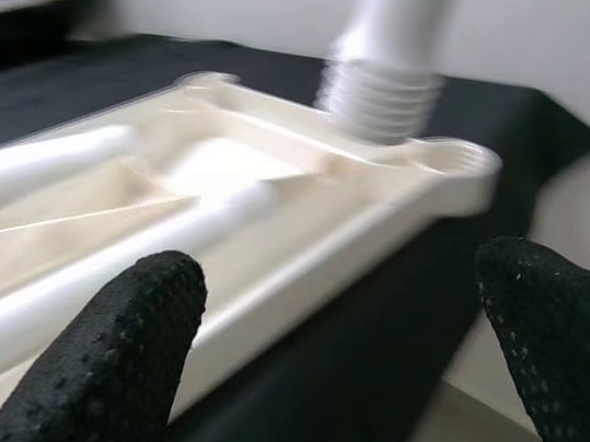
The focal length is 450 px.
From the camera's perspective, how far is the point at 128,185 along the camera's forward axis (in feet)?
1.157

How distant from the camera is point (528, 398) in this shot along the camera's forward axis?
7.9cm

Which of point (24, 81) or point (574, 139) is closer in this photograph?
point (574, 139)

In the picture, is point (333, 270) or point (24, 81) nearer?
point (333, 270)

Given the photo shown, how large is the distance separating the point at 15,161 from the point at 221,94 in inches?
8.20

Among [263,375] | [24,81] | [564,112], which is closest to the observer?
[263,375]

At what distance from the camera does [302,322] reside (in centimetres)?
22.6

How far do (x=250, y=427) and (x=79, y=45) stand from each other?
0.929 m

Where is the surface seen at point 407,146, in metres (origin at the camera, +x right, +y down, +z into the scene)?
(0.078, -0.052, 0.309)

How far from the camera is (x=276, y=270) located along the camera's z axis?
0.240 metres

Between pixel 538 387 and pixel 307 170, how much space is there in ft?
0.944

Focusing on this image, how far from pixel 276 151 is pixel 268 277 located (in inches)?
6.93

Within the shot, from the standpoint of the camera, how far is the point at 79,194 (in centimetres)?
33.0

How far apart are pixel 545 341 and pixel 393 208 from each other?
0.186 m

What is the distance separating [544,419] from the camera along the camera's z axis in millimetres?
74

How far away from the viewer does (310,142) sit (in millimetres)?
367

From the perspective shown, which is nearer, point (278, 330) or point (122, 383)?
point (122, 383)

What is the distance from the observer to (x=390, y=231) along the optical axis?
254 mm

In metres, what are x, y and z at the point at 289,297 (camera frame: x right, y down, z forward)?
(-0.002, 0.036, 0.213)

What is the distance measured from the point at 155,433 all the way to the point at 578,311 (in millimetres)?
70

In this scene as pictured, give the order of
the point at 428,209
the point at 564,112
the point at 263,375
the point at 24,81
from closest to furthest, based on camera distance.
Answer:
the point at 263,375, the point at 428,209, the point at 564,112, the point at 24,81

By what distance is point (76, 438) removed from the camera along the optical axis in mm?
56

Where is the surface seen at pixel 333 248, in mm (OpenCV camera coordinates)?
(20, 14, 229)
